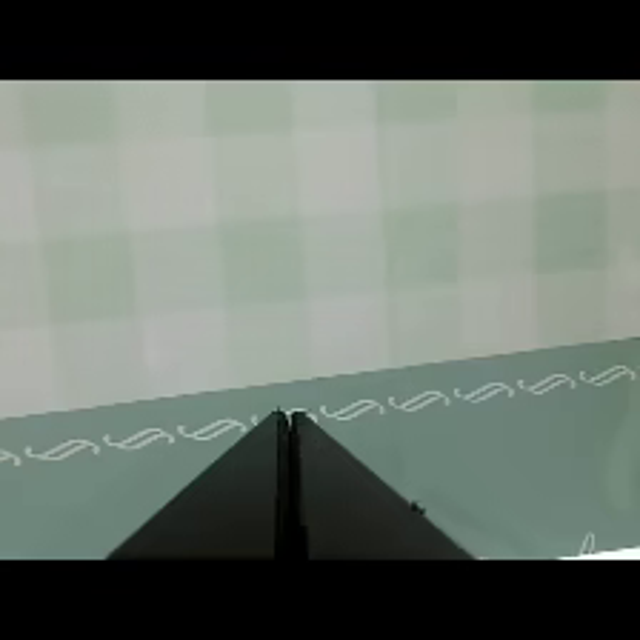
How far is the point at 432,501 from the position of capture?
0.355 m

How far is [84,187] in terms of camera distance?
303 millimetres

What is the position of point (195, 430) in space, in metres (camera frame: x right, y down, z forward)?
(-0.049, 0.047, 0.328)

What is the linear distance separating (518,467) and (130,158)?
24.8 centimetres

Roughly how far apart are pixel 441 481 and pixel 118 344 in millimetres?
176

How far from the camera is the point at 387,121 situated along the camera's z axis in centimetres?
32.2

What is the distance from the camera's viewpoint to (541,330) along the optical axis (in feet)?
1.157

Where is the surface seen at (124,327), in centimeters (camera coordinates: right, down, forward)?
(-8.0, -0.2, 31.5)

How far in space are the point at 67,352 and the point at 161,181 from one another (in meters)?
0.089

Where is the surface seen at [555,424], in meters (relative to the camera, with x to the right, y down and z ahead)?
(0.136, 0.049, 0.361)

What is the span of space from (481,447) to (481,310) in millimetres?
72

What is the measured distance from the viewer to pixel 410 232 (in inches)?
13.09

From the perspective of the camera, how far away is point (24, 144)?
0.296 metres

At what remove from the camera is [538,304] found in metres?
0.350

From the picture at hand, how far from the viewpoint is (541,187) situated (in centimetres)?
34.1

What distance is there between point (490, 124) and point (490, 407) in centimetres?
14.1

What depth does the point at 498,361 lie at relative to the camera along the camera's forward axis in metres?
0.351

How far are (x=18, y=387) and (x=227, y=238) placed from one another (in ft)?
0.381
